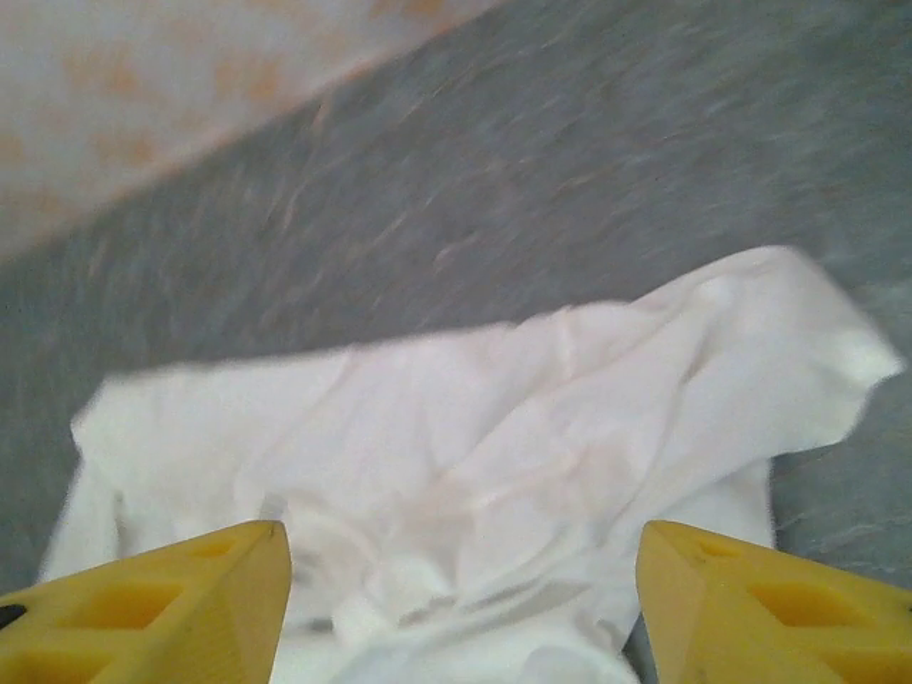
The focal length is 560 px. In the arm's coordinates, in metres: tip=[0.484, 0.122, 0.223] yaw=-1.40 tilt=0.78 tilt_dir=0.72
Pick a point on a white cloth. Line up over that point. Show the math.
White cloth: pixel (463, 483)
Going straight down, the gripper lands at: (650, 481)
Error right in the picture ~ -0.103 m
Error up in the picture ~ -0.004 m
Picture right, in the arm's axes = (cos(yaw), sin(yaw)) = (cos(-1.40), sin(-1.40)) = (0.170, -0.985)
Picture up, in the arm's axes = (-sin(yaw), cos(yaw)) = (0.985, 0.170)
Move = error right * picture right + error up * picture up = -0.103 * (0.170, -0.985) + (-0.004) * (0.985, 0.170) = (-0.021, 0.101) m
Target = tip + move = (0.484, 0.122) + (-0.021, 0.101) = (0.463, 0.223) m
Length of the move = sqrt((-0.021)**2 + 0.101**2) = 0.103 m
Lined up already (within 0.02 m)? 0.103 >= 0.02, so no
